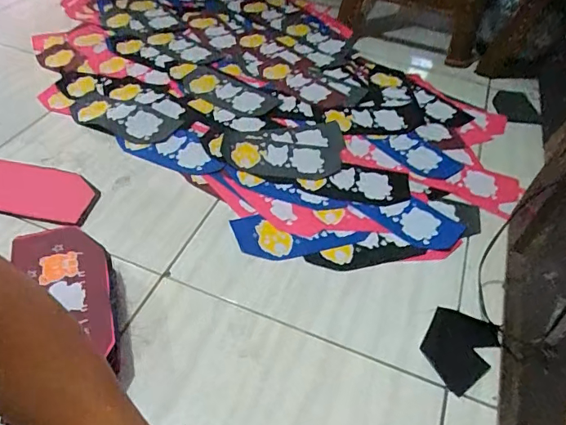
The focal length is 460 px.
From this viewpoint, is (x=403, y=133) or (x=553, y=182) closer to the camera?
(x=553, y=182)

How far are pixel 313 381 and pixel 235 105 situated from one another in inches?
23.91

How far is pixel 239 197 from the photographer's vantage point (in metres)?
0.774

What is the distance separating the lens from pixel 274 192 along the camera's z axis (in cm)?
79.0

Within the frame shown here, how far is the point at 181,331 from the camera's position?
59.0 centimetres

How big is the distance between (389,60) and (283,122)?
0.360 metres

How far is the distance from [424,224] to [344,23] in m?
0.696

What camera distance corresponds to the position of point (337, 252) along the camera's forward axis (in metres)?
0.710

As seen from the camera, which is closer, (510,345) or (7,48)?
(510,345)

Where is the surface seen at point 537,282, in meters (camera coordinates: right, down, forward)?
(0.337, 0.093, 0.608)

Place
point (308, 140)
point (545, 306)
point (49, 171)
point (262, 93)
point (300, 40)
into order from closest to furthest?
point (545, 306), point (49, 171), point (308, 140), point (262, 93), point (300, 40)

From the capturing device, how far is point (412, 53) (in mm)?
1154

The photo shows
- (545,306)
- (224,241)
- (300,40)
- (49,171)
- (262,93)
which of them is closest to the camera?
(545,306)

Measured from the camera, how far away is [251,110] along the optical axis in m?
0.954

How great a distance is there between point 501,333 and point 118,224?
575 mm

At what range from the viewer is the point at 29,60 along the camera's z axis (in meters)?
1.017

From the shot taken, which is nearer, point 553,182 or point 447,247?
point 553,182

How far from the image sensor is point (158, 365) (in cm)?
55.5

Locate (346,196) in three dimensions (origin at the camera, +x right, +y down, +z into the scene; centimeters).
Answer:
(11.1, -2.8, 79.7)

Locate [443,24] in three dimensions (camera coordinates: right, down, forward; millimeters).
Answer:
(453, -531, 1291)

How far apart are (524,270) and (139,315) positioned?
1.789 ft

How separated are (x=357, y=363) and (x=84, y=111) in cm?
69.8

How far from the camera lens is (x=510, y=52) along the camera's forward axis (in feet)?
3.628
